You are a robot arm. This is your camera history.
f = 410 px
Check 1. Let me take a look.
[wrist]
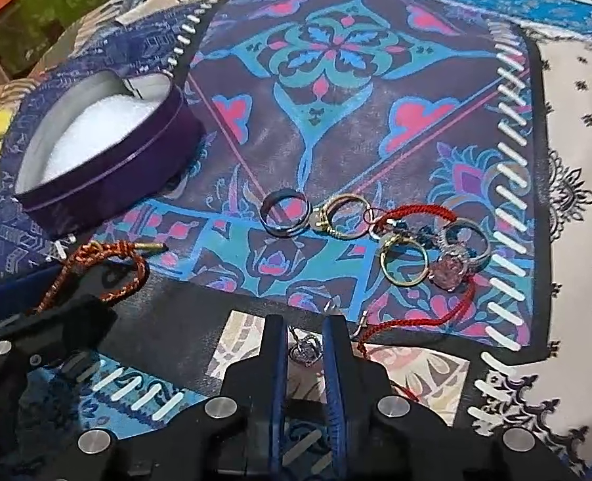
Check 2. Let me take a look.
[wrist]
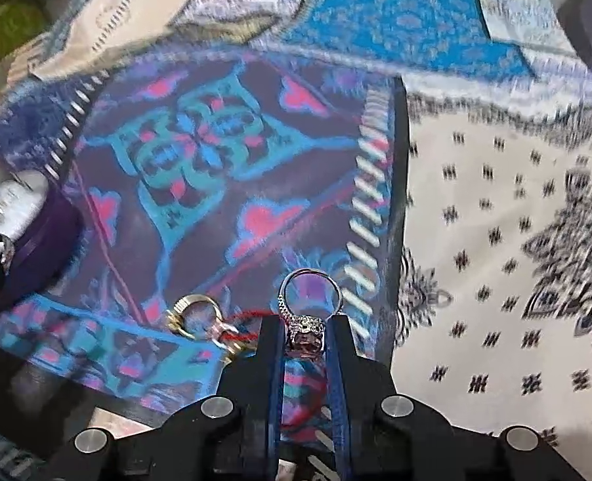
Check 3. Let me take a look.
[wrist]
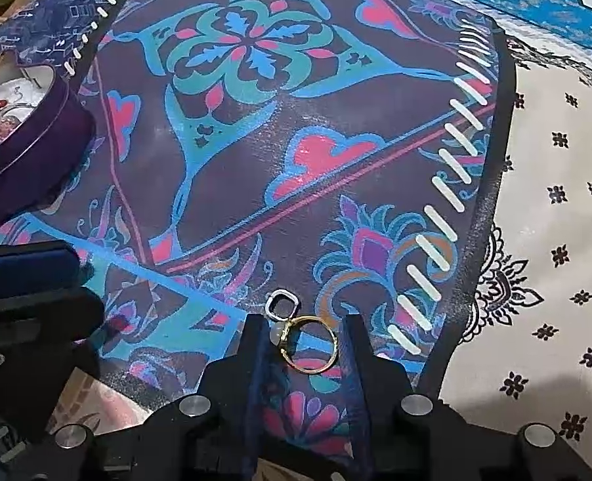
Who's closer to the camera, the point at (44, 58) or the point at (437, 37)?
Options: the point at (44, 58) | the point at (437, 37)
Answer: the point at (437, 37)
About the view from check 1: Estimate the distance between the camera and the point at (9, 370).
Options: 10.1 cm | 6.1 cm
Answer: 10.1 cm
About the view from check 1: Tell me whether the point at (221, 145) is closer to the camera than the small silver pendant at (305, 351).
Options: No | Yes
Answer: No
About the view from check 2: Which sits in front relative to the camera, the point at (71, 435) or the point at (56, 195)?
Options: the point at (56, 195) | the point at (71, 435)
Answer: the point at (71, 435)
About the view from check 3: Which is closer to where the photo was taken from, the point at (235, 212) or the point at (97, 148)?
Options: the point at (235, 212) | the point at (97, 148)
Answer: the point at (235, 212)
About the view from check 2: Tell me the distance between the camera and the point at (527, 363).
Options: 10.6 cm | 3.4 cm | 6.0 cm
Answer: 10.6 cm
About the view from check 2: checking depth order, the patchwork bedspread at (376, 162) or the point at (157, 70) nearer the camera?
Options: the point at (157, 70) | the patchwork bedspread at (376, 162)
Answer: the patchwork bedspread at (376, 162)
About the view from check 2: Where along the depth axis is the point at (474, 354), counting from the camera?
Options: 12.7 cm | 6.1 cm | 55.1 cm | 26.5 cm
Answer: 12.7 cm
